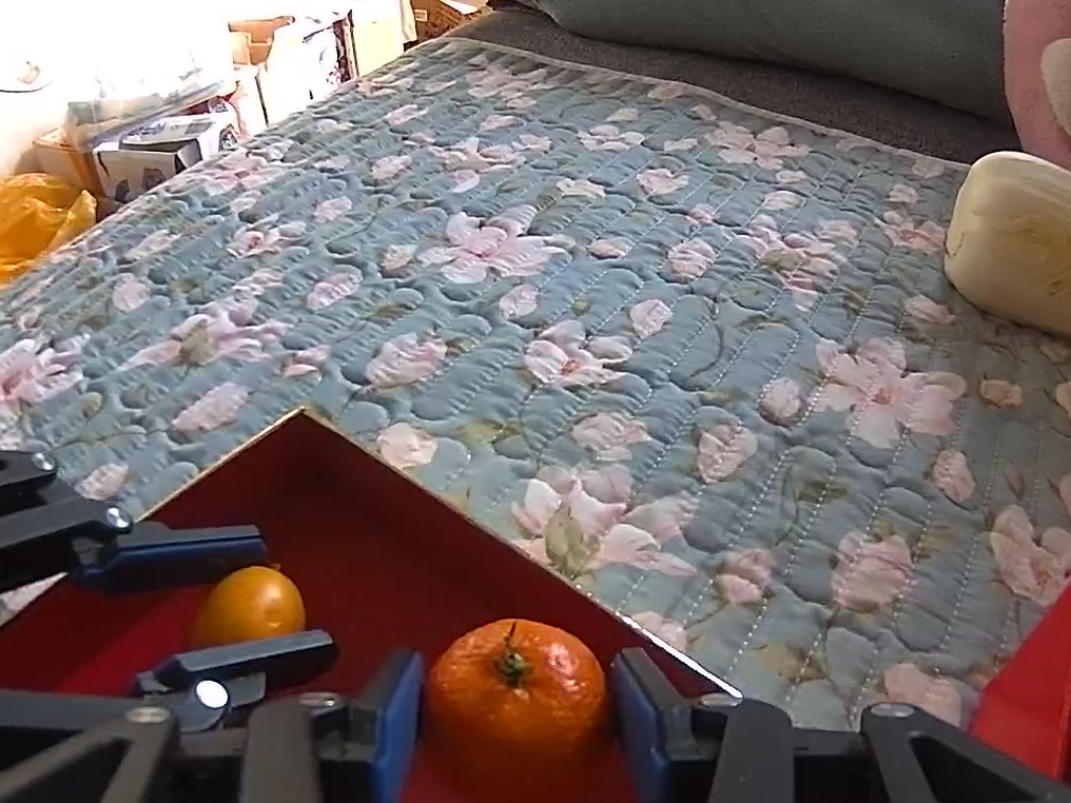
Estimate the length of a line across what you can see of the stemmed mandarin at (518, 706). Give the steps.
Real size: about 3.0 cm
Opposite edges: (518, 619), (518, 796)
Size in pixels = 796 - 619 = 177 px
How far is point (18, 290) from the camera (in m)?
0.406
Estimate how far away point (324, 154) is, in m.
0.473
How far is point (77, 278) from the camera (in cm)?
39.4
